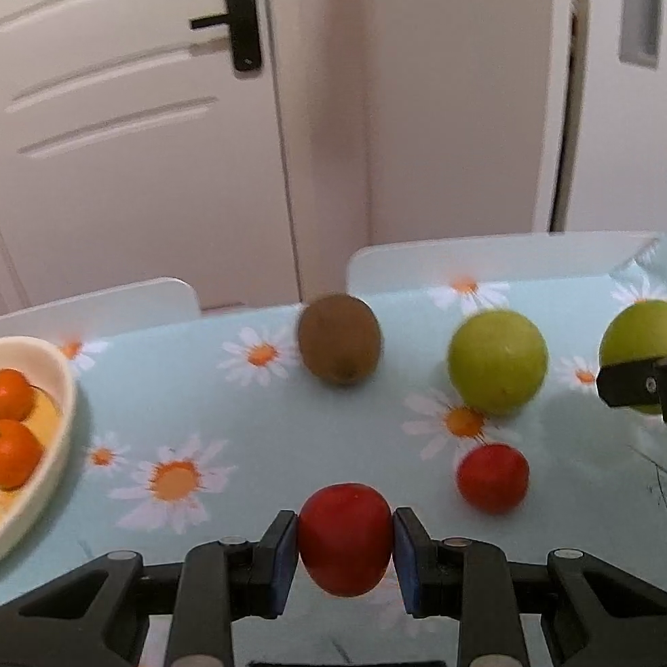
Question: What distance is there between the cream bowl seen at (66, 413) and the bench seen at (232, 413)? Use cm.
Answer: 9.4

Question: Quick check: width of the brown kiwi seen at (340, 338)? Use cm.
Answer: 4.8

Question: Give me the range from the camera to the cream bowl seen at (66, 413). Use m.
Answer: 0.236

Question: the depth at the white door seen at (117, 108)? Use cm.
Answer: 89.6

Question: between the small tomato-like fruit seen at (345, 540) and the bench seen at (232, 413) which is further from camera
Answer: bench

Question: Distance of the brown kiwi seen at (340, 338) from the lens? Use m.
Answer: 0.278

